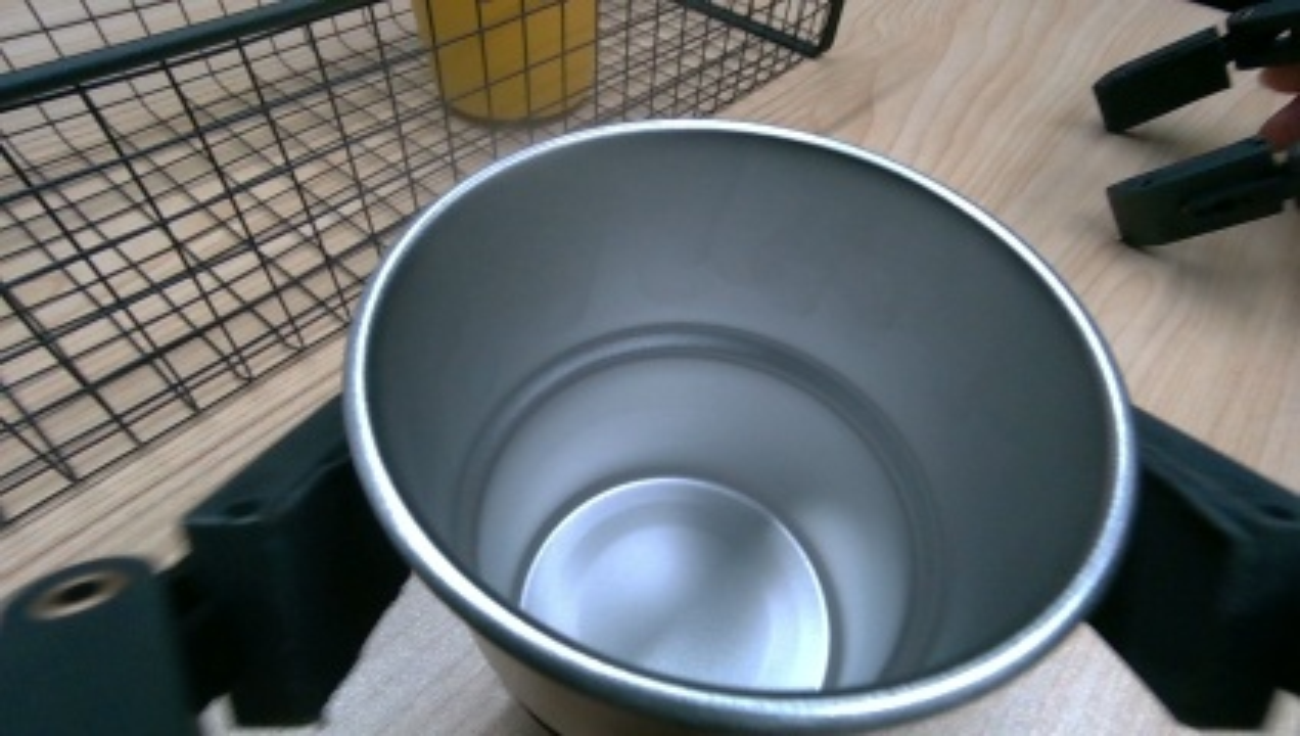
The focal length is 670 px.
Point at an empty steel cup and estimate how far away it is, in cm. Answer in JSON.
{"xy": [737, 427], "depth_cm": 12.4}
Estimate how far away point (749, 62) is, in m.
0.291
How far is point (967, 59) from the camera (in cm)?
30.9
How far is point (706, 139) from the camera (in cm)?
9.5
